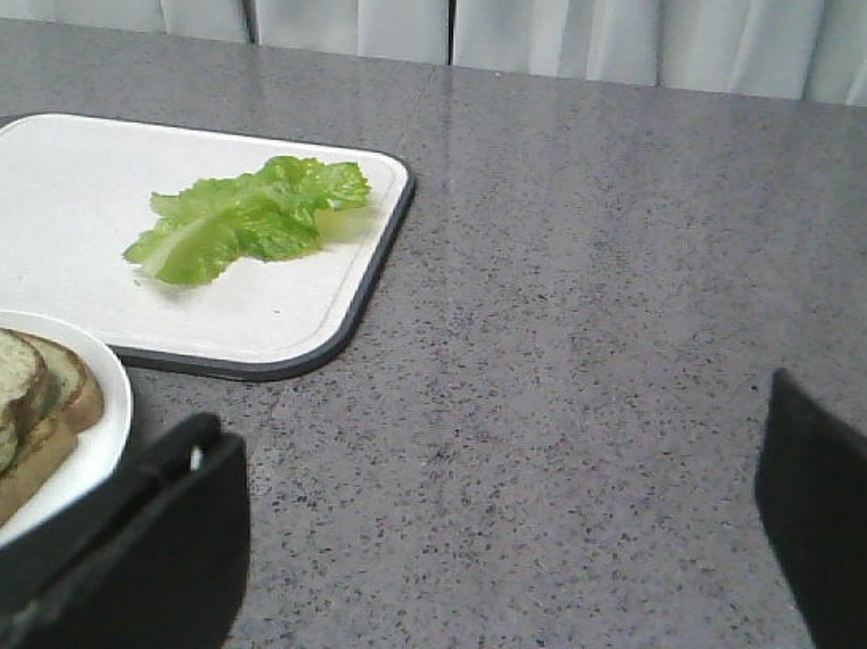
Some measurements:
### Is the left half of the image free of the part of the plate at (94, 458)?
no

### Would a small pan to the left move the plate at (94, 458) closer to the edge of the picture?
no

